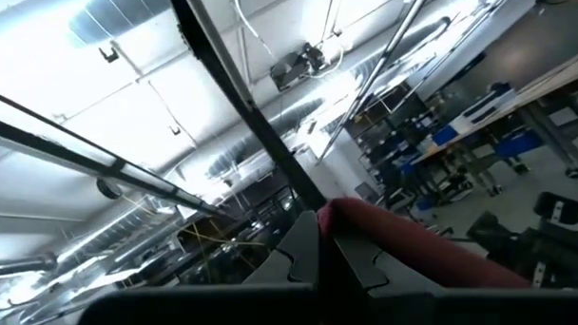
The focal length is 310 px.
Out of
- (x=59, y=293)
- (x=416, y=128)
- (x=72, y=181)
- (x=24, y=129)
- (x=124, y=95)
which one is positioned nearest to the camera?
(x=24, y=129)

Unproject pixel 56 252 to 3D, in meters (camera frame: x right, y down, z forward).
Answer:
(-2.706, 1.046, 3.529)

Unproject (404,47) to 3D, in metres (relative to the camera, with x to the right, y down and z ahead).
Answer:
(1.803, -1.789, 4.820)

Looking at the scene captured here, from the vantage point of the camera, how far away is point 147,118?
2.911 metres

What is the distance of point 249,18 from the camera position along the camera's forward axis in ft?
9.009

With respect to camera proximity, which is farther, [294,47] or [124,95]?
[294,47]

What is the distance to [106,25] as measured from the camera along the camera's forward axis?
5.934ft

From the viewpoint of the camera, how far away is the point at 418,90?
204.40 inches

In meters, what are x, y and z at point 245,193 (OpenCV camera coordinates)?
(-0.733, 0.524, 5.212)

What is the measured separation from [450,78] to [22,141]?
17.682 ft

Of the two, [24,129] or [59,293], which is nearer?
[24,129]

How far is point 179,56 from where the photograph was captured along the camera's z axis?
8.321 feet

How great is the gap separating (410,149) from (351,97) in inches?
48.42

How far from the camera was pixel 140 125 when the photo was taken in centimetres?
292.9

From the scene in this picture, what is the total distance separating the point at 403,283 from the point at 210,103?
345.9 centimetres

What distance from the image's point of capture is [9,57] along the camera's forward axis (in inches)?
66.93

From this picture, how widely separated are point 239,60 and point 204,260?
125.35 inches

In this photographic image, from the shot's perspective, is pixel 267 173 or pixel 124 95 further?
pixel 267 173

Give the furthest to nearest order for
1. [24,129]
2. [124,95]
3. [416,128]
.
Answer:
1. [416,128]
2. [124,95]
3. [24,129]

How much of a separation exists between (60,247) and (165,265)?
5.017 ft

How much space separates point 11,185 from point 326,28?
11.336 ft

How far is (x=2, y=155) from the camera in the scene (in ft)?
7.645

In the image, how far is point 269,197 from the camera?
204.82 inches
